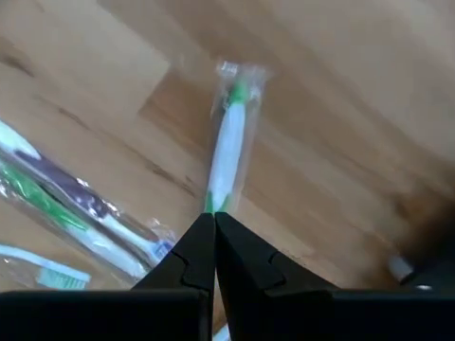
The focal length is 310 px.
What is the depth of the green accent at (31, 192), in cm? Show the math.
Actual span ≈ 5.4 cm
Opposite edges: (3, 168), (74, 227)
Span in the image = √((74 − 3)² + (227 − 168)²) = 92 px
Depth = focal length × actual span ÷ span in the image = 310 × 5.4 ÷ 92 = 18.2 cm
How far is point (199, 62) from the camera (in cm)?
15.8
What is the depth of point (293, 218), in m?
0.19
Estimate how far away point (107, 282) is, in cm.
21.1
